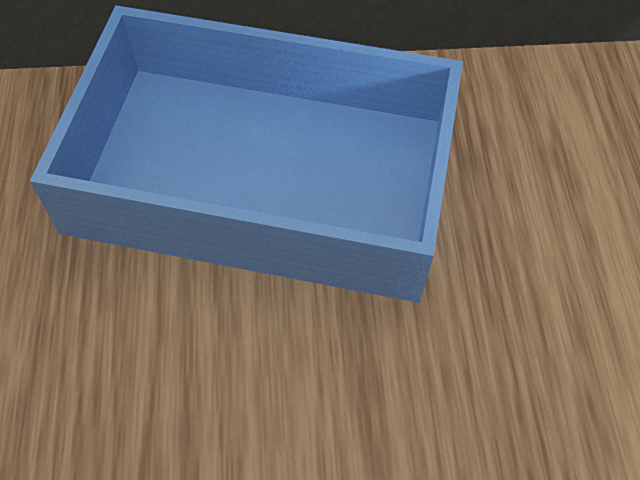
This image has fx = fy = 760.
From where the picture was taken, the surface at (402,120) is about 27.4 centimeters away.
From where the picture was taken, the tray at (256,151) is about 26.6 centimeters away.
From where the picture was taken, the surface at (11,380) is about 22.6 centimeters away.
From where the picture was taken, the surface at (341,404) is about 22.3 centimeters away.
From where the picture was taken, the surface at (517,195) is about 26.2 centimeters away.
